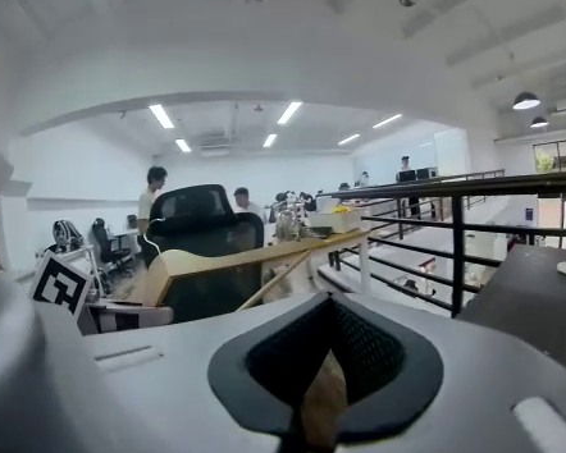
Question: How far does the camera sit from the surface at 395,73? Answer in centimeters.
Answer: 210.9 cm.

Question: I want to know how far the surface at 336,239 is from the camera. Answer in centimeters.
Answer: 115.3 cm.

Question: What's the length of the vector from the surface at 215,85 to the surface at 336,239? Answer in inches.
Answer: 72.2 in.

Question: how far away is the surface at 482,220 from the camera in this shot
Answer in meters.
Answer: 3.081 m.

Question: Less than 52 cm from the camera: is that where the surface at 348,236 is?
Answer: No.

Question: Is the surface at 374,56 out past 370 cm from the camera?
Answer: No.

